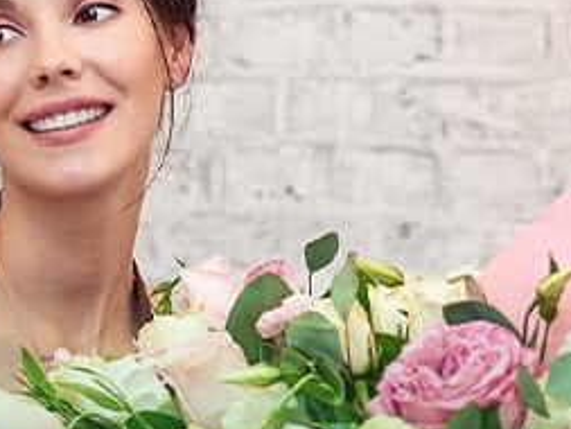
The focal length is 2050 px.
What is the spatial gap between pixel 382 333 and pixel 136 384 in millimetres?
105

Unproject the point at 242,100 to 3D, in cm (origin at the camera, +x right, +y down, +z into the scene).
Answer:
(-6, -17, 310)

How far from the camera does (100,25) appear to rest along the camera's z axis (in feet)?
4.97

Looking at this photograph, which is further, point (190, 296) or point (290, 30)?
point (290, 30)

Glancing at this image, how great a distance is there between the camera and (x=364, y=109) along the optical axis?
10.3ft

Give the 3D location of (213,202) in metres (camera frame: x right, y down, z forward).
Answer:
(-0.11, -0.02, 3.09)

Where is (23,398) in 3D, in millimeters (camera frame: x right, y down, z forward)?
(-112, 79, 871)

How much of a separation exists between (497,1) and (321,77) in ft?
0.97

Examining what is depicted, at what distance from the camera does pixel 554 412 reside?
30.9 inches

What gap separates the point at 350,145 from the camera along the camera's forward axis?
3.13 meters

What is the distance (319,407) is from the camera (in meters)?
0.84

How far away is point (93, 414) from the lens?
0.85 meters

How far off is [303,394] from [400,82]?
2339 millimetres

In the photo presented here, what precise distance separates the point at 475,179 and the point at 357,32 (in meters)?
0.29

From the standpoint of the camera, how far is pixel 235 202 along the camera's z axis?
310cm

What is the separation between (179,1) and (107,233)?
199mm

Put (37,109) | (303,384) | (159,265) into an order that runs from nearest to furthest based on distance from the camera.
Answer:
(303,384) < (37,109) < (159,265)

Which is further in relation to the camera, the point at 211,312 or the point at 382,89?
the point at 382,89

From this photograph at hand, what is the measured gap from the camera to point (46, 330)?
1.59m

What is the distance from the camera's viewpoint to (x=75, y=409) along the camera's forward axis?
0.86 m

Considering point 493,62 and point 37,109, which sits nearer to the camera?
point 37,109

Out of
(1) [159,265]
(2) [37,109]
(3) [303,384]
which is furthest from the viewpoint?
(1) [159,265]

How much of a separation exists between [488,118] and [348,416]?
2364 mm
